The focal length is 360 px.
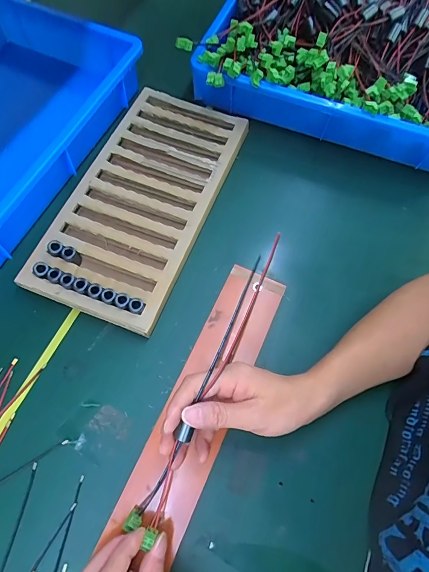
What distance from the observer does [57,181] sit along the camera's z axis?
0.48 metres

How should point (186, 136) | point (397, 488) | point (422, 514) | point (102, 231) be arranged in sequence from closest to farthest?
point (422, 514), point (397, 488), point (102, 231), point (186, 136)

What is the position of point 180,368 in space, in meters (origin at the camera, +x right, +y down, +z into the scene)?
(-0.040, 0.096, 0.419)

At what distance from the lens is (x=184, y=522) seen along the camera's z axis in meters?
0.36

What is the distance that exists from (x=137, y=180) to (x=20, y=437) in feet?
1.11

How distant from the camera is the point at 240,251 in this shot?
476 mm

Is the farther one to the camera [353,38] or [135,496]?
[353,38]

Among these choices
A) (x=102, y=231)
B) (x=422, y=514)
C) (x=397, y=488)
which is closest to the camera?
(x=422, y=514)

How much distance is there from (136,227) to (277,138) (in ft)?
0.85

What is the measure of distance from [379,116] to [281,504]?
1.538 feet

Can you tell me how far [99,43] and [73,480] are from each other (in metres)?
0.57

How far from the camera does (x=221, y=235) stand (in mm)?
472

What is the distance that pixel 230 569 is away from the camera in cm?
34.6

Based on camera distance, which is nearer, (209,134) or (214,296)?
(214,296)

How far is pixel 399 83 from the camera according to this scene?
1.579 feet

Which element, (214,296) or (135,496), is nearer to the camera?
(135,496)

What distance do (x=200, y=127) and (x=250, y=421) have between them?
0.41 m

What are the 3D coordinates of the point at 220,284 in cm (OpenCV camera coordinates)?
(0.8, -0.3, 46.6)

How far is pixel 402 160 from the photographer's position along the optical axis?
20.42 inches

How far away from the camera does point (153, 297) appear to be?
16.80 inches

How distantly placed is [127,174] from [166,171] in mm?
53

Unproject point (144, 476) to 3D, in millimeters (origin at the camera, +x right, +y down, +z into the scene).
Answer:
(-71, 193, 366)

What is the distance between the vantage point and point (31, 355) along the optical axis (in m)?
0.41
